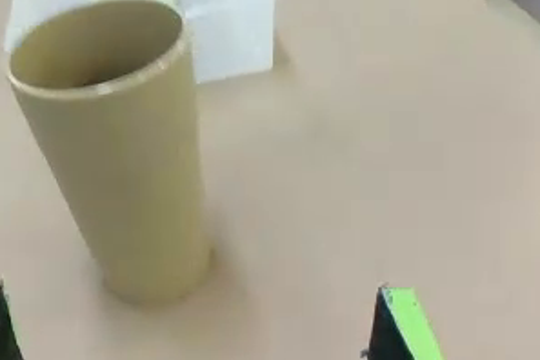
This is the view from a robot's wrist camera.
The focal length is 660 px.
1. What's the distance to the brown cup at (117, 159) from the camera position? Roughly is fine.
Its depth is about 0.29 m.
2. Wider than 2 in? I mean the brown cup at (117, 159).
yes
